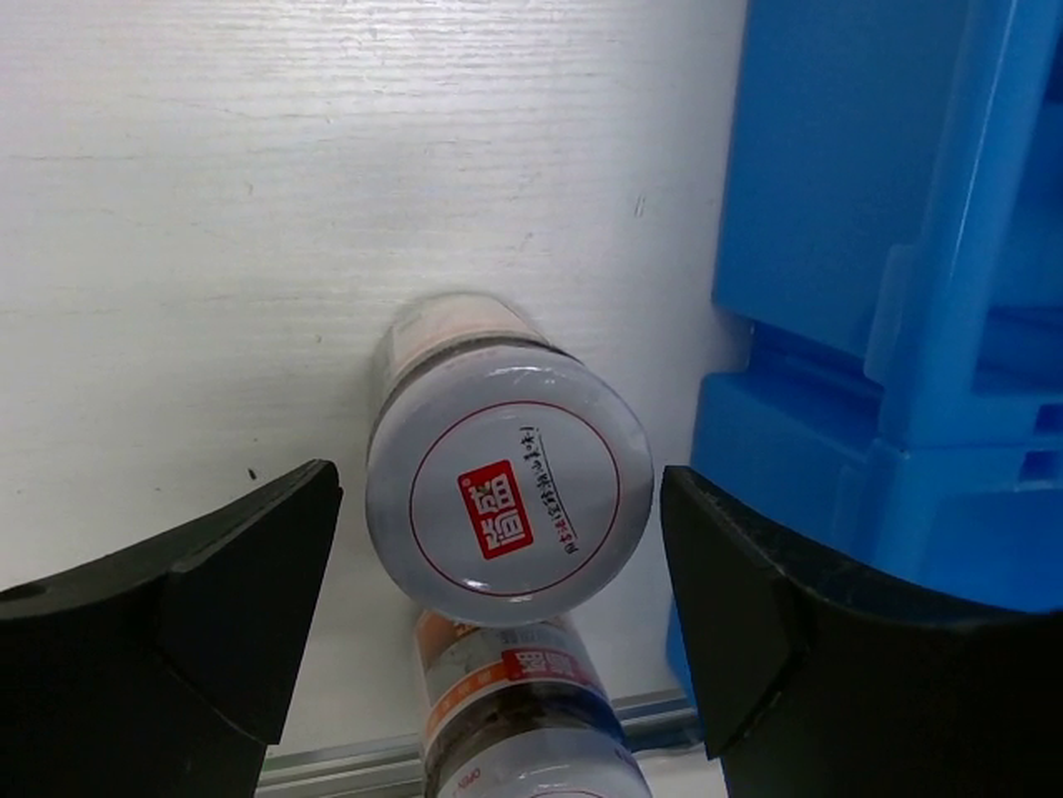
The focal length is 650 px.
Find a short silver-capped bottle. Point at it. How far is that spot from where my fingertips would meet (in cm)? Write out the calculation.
Where the fingertips would meet: pixel (495, 478), depth ≈ 14.9 cm
Short silver-capped bottle: pixel (505, 484), depth ≈ 13.1 cm
Ahead = object depth - fingertip depth = 13.1 - 14.9 = -1.8 cm
Right of the fingertips ≈ 0.3 cm
Down from the fingertips ≈ -0.1 cm
Total distance = sqrt(ahead^2 + right^2 + down^2) = sqrt((-1.8)^2 + 0.3^2 + (-0.1)^2) = 1.8 cm
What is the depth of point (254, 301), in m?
0.20
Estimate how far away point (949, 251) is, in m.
0.12
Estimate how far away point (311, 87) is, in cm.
18.6
